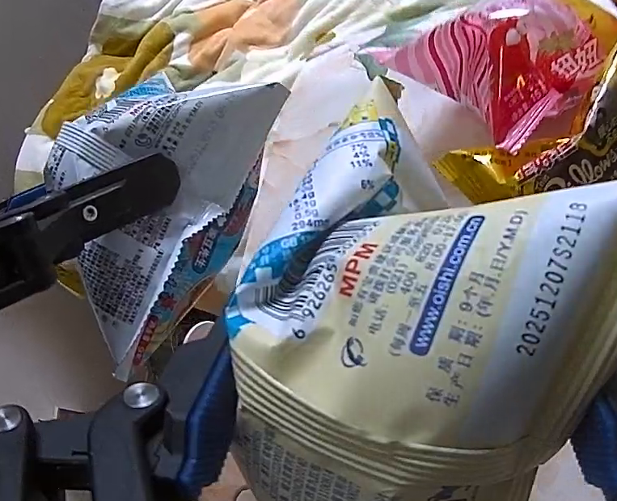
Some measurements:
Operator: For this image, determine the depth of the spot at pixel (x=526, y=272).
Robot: Roughly 0.073 metres from the viewpoint.
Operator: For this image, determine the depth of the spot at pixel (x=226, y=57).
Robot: Roughly 0.814 metres from the viewpoint.
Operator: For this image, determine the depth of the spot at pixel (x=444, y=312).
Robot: Roughly 0.077 metres from the viewpoint.
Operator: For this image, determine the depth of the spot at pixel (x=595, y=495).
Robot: Roughly 0.168 metres from the viewpoint.
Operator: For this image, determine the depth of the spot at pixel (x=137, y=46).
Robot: Roughly 0.916 metres from the viewpoint.
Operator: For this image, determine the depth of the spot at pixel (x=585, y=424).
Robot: Roughly 0.080 metres from the viewpoint.
